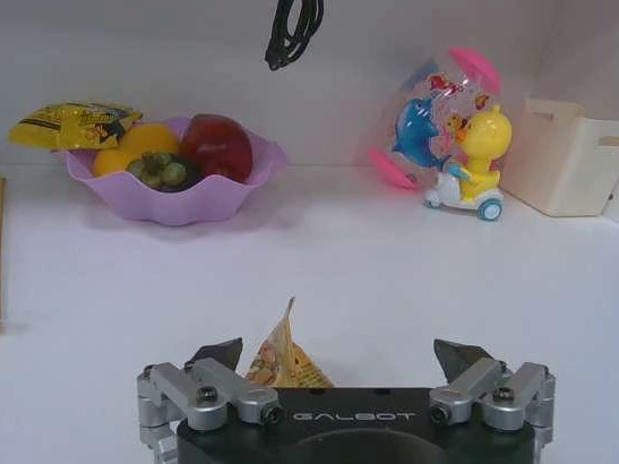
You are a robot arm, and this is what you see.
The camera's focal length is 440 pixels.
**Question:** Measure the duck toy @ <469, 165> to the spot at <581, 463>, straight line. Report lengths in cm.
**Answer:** Measured in 3D, the distance from the duck toy @ <469, 165> to the spot at <581, 463> is 34 centimeters.

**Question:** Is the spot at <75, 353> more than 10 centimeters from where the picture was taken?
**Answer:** yes

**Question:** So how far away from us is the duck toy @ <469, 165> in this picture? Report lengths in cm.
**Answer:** The duck toy @ <469, 165> sits 50 centimeters from the camera.

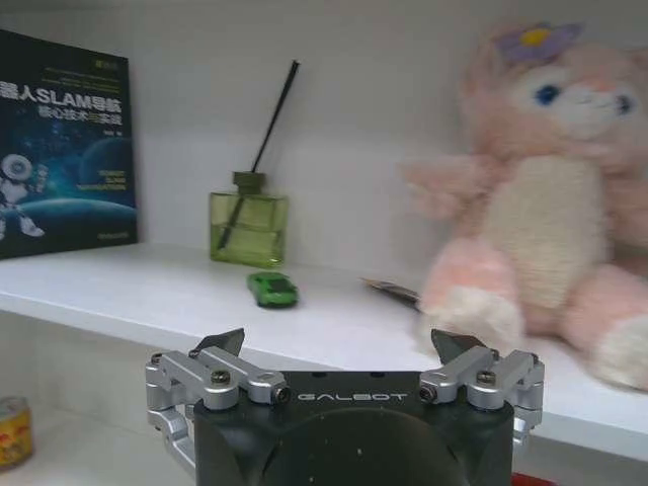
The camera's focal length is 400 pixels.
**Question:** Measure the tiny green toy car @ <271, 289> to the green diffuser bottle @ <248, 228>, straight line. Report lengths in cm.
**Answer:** Measured in 3D, the distance from the tiny green toy car @ <271, 289> to the green diffuser bottle @ <248, 228> is 15 centimeters.

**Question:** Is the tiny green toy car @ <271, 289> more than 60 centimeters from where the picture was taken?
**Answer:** no

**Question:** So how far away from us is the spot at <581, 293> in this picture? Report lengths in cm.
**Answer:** The spot at <581, 293> sits 30 centimeters from the camera.

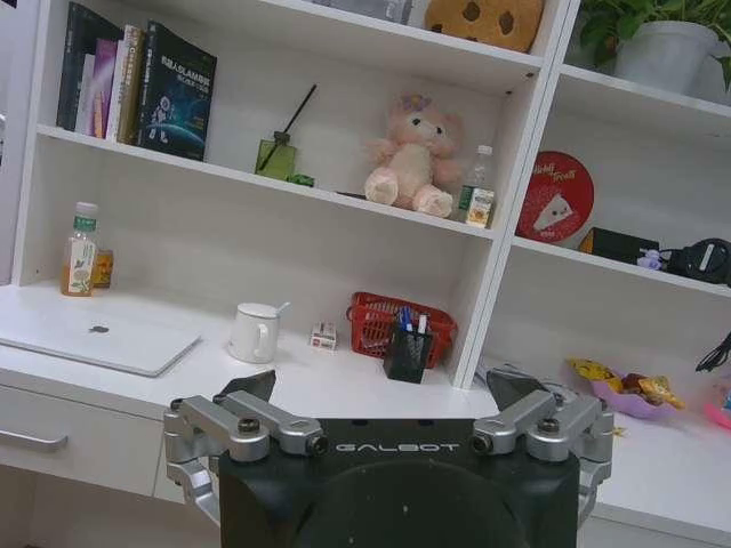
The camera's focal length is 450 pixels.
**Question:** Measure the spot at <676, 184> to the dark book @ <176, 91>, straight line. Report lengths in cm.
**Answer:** Measured in 3D, the distance from the spot at <676, 184> to the dark book @ <176, 91> is 124 centimeters.

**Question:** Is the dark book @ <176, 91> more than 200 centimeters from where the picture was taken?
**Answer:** no

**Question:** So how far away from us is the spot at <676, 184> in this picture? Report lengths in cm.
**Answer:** The spot at <676, 184> sits 112 centimeters from the camera.

